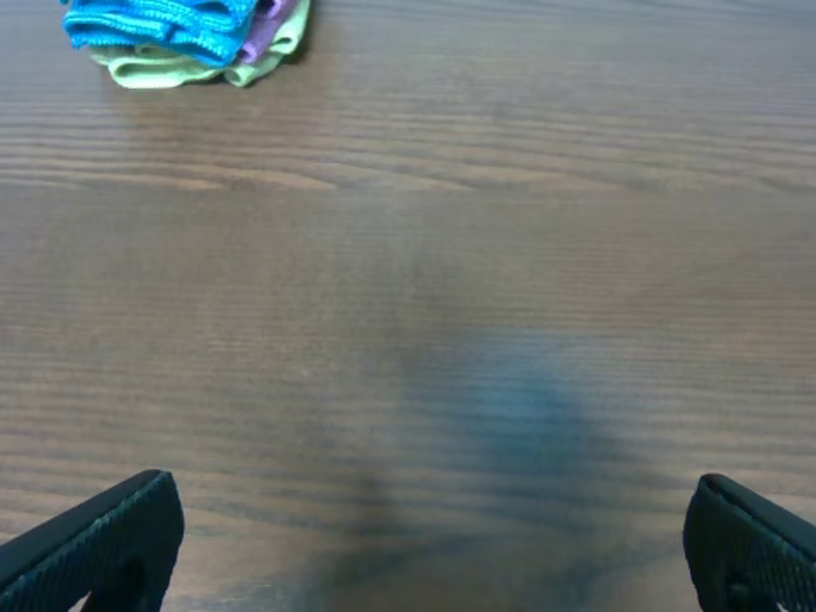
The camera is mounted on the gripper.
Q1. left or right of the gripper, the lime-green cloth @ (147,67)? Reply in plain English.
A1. For alignment with the lime-green cloth @ (147,67), the direction of travel is left.

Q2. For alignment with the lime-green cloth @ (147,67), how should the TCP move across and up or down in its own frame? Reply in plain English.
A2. The alignment correction needed for the lime-green cloth @ (147,67) in gripper coordinates is 17.6 centimetres to the left and 5.6 centimetres up.

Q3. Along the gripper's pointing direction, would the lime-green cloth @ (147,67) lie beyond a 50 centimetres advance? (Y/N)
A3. N

